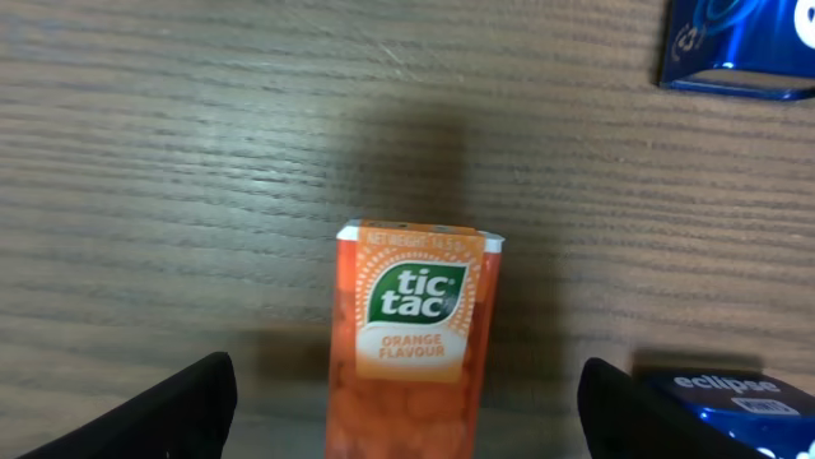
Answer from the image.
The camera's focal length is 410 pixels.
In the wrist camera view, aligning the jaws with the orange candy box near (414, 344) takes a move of 0.3 cm to the right and 1.5 cm up.
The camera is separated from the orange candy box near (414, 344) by 8.7 cm.
